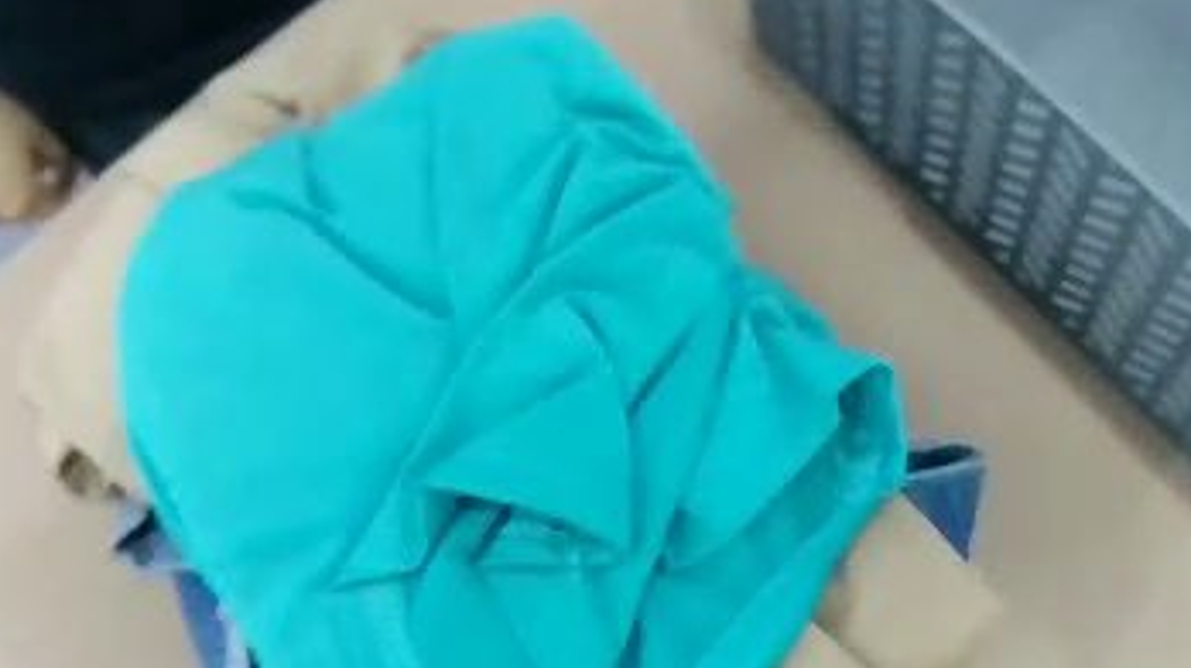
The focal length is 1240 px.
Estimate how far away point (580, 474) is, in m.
0.30
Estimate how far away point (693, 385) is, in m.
0.31
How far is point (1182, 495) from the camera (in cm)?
41.6
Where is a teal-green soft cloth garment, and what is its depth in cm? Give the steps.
Pixel: (518, 471)
Edges: (256, 652), (732, 233)
Span in pixels = √((732 − 256)² + (652 − 233)²) = 634 px
True span ≈ 16.1 cm
Distance from the camera = focal length × true span ÷ span in pixels = 1240 × 16.1 ÷ 634 = 31.5 cm
